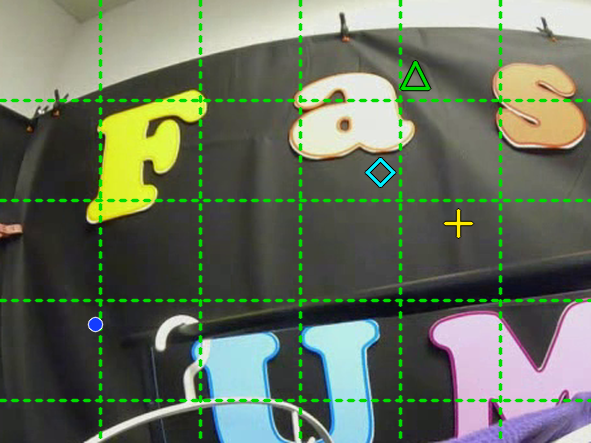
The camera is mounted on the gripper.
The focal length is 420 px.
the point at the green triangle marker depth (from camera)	78.4 cm.
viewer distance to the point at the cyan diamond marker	71.9 cm.
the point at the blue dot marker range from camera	73.0 cm.
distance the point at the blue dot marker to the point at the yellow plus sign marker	70.2 cm.
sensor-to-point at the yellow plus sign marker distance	64.8 cm.
